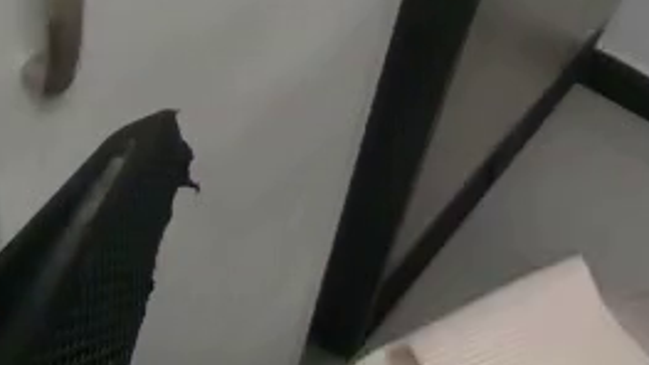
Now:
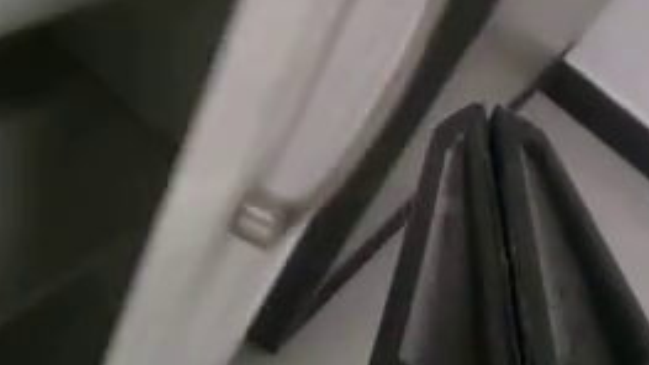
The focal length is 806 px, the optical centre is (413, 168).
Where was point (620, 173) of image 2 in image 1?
out of view
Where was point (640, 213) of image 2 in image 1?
out of view
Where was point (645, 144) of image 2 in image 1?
out of view
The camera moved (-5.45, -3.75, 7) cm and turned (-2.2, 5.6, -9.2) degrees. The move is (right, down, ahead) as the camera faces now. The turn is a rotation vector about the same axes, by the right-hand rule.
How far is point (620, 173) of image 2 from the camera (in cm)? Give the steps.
Same point in image 1: out of view, so can't triangulate
Depth by eye ≈ 151.0 cm
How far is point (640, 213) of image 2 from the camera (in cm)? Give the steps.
Same point in image 1: out of view, so can't triangulate
Depth by eye ≈ 145.7 cm
